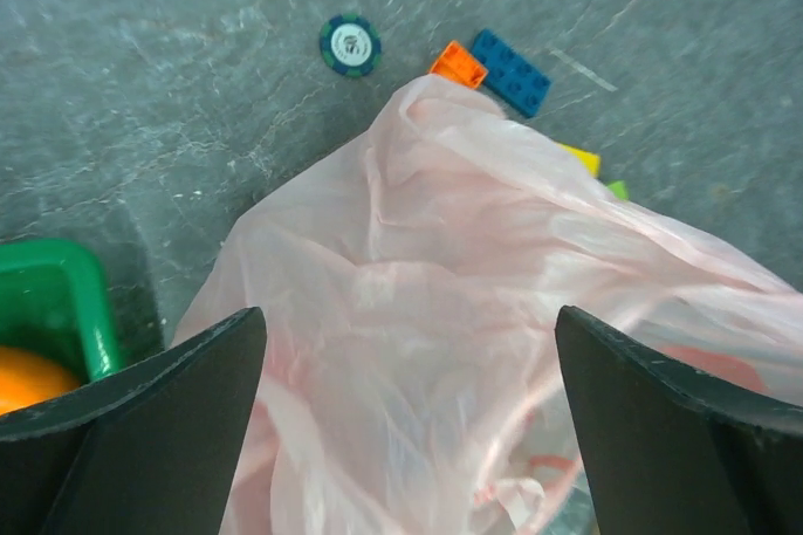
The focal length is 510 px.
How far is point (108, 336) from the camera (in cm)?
22.9
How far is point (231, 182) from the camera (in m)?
0.304
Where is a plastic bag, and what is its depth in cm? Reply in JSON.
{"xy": [410, 260], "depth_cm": 25.6}
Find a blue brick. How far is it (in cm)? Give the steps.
Position in the image: (516, 81)
Edges: (473, 46), (541, 101)
Span in pixels = √((541 − 473)² + (101 − 46)²) = 87 px
Real span ≈ 6.2 cm
Depth = focal length × real span ÷ span in pixels = 510 × 6.2 ÷ 87 = 36.3 cm
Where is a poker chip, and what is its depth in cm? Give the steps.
Position in the image: (348, 36)
Edges: (350, 14), (350, 76)
Span in pixels = 76 − 14 = 62 px
Real span ≈ 4.0 cm
Depth = focal length × real span ÷ span in pixels = 510 × 4.0 ÷ 62 = 32.9 cm
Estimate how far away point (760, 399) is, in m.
0.082
